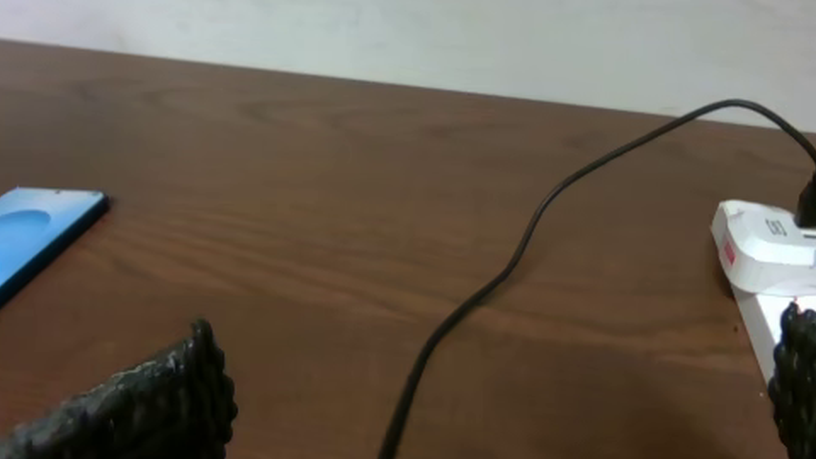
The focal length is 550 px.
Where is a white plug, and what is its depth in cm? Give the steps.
Pixel: (784, 259)
Opposite edges: (773, 294), (789, 213)
Span in the image = √((789 - 773)² + (294 - 213)²) = 83 px
Physical span ≈ 5.1 cm
Depth = focal length × physical span / span in the image = 550 × 5.1 / 83 = 33.8 cm
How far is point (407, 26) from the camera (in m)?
0.600
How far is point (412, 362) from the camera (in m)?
0.298
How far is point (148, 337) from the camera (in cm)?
30.3
